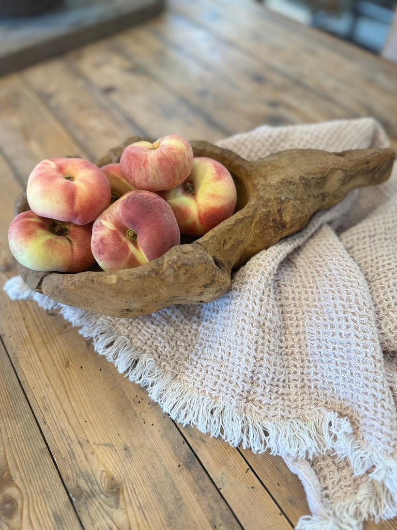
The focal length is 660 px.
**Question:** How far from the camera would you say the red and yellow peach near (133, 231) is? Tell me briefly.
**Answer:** Approximately 496 millimetres.

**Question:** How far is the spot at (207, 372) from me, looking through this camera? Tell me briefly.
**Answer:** 510 millimetres or so.

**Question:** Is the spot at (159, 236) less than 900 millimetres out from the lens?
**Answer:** Yes

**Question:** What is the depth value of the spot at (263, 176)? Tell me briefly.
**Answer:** 561 millimetres.

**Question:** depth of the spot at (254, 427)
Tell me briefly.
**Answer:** Close to 490 millimetres.

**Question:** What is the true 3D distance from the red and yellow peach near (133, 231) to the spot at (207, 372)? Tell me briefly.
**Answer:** Approximately 122 millimetres.

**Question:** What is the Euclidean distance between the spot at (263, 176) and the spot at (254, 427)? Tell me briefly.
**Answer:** Somewhere around 208 millimetres.

